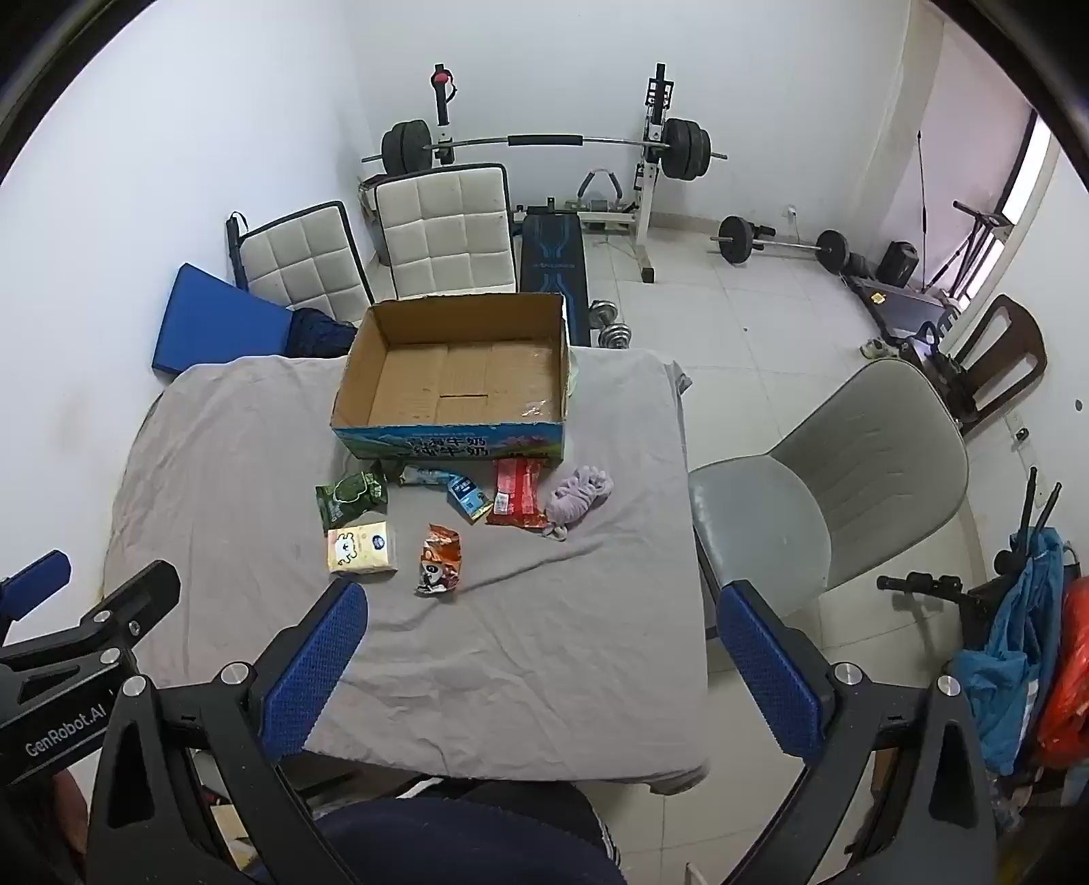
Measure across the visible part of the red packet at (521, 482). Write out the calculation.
Actual span ≈ 9.7 cm
Opposite edges: (516, 525), (524, 458)
Span in the image = √((524 − 516)² + (525 − 458)²) = 67 px
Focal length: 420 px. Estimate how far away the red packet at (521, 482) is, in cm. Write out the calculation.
Distance = focal length × actual span / span in the image = 420 × 9.7 / 67 = 60.8 cm
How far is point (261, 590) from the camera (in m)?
0.530
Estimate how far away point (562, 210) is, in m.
1.965
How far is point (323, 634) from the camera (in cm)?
9.3
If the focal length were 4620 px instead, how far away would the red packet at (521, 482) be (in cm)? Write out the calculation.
Distance = focal length × actual span / span in the image = 4620 × 9.7 / 67 = 668.9 cm
